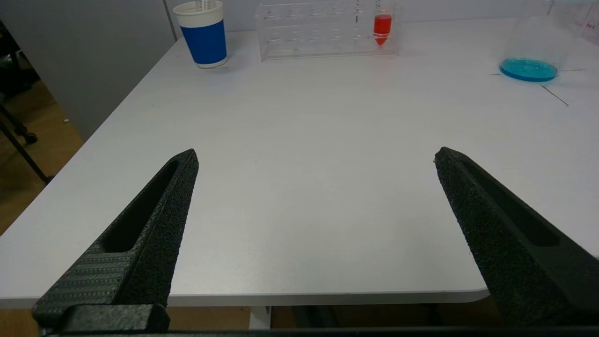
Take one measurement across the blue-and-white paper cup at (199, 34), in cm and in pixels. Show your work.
Real size ≈ 6.5 cm
Edge pixels: (184, 36), (224, 32)
Size in the image = sqrt((224 - 184)^2 + (36 - 32)^2) = 40 px
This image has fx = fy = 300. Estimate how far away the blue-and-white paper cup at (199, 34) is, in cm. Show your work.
Distance = focal length * real size / size in the image = 300 * 6.5 / 40 = 48.8 cm
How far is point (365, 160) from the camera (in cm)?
33.0
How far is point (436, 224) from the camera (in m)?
0.26
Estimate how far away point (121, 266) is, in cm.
7.0
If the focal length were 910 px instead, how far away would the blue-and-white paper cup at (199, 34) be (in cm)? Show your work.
Distance = focal length * real size / size in the image = 910 * 6.5 / 40 = 147.9 cm
